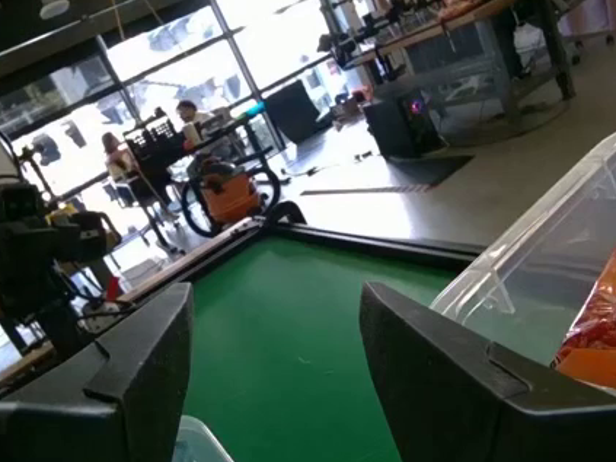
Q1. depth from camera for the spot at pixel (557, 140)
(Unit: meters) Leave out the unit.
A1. 2.53

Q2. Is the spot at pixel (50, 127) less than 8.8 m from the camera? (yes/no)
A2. Yes.

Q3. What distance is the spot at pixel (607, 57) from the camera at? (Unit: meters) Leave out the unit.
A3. 3.38

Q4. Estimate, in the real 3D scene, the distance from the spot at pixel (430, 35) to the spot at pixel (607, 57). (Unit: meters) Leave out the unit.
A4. 1.29

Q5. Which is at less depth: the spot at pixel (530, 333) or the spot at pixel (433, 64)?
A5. spot at pixel (530, 333)

